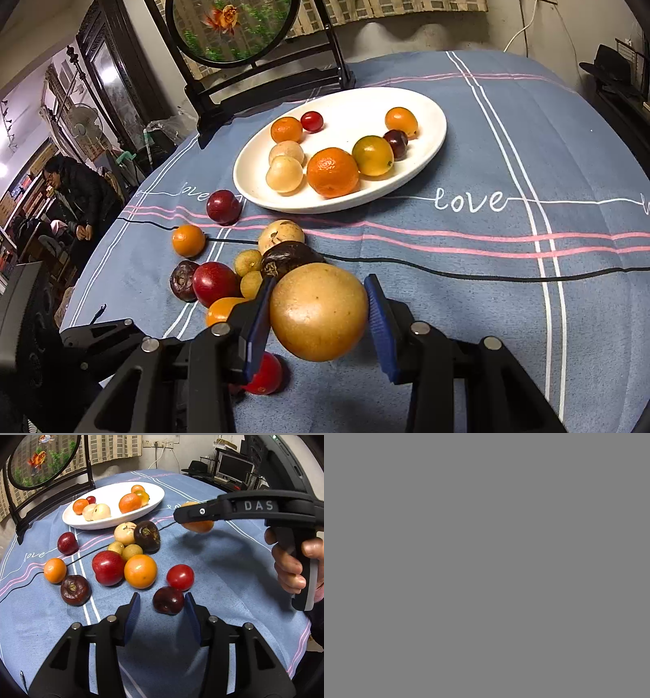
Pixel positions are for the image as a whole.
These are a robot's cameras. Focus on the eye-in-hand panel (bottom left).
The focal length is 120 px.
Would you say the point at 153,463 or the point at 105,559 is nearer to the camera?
the point at 105,559

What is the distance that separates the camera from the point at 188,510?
0.115m

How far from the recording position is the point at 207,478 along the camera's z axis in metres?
0.899

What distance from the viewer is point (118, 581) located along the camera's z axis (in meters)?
0.137

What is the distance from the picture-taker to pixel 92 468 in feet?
2.223

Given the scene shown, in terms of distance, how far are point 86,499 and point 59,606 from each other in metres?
0.262

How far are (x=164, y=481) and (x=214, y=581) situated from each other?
40.9cm

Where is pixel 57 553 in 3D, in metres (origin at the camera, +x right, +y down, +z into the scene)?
(-0.196, -0.018, 0.174)

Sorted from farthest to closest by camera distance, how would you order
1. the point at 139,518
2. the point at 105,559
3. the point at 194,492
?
the point at 194,492
the point at 139,518
the point at 105,559

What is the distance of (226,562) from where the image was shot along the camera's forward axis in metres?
0.169

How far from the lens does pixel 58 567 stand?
0.130 metres

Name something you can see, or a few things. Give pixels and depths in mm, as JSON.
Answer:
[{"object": "dark plum", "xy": [168, 600], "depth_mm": 111}, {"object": "red tomato", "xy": [180, 577], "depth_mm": 131}]

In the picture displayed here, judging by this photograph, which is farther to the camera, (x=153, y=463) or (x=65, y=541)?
(x=153, y=463)

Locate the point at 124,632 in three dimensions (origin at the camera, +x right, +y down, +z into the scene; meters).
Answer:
(-0.023, 0.043, 0.065)

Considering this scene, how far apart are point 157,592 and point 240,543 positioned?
18.2cm

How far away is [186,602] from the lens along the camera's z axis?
10.9 cm

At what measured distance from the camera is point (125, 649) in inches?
3.83

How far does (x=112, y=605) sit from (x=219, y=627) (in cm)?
11.4
